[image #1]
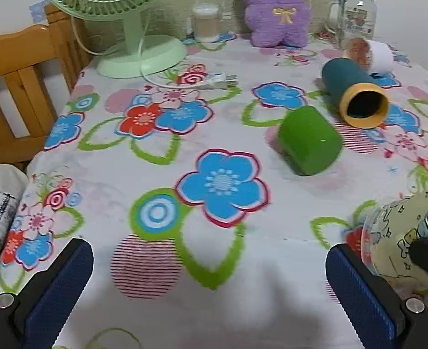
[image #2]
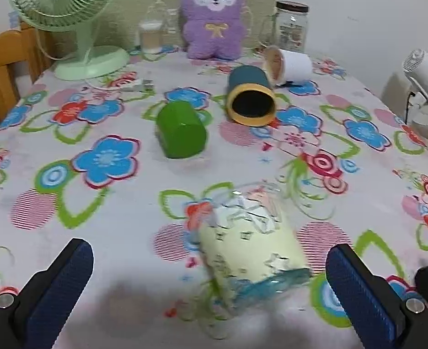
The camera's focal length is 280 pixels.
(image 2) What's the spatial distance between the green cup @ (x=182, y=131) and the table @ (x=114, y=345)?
That's roughly 216 millimetres.
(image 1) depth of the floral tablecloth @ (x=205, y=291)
192 millimetres or so.
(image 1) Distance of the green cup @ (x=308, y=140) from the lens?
Around 239 millimetres.
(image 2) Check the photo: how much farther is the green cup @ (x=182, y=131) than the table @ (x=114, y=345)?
Close to 132 millimetres.
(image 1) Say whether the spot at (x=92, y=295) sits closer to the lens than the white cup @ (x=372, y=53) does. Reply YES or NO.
YES
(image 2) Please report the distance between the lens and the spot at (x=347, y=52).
The camera is 705 millimetres from the spot at (x=347, y=52).
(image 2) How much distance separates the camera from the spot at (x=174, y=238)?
240 millimetres, roughly.
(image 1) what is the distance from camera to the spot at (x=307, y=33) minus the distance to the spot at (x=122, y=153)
193 millimetres more distance.
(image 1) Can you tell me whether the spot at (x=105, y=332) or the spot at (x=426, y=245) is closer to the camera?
the spot at (x=426, y=245)
